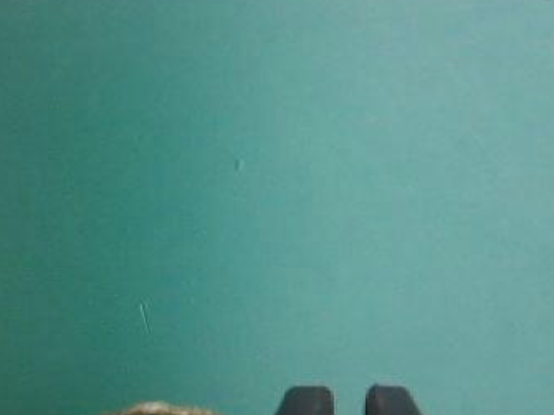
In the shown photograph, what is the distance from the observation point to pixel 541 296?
15.04 inches

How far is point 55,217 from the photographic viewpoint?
45.4cm

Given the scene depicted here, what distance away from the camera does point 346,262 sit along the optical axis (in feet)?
1.345

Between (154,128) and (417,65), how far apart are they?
151 mm

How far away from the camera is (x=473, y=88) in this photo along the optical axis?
1.435 ft

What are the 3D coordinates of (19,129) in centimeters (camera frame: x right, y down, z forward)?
(-14.6, -4.4, 48.2)

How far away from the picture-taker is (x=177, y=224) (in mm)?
437

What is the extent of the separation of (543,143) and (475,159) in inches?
1.41

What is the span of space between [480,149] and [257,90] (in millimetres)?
130

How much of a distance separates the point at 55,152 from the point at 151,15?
0.102 metres

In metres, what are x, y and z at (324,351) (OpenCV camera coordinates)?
(0.023, 0.070, 0.392)

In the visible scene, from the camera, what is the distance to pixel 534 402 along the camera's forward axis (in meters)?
0.362

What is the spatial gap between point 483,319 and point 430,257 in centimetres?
4.1

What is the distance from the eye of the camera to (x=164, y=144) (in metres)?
0.461

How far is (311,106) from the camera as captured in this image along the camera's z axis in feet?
1.488

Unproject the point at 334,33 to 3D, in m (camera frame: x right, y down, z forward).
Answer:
(0.033, -0.100, 0.471)

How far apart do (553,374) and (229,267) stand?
0.167 metres

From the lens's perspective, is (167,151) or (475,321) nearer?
(475,321)

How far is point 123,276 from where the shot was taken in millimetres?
430
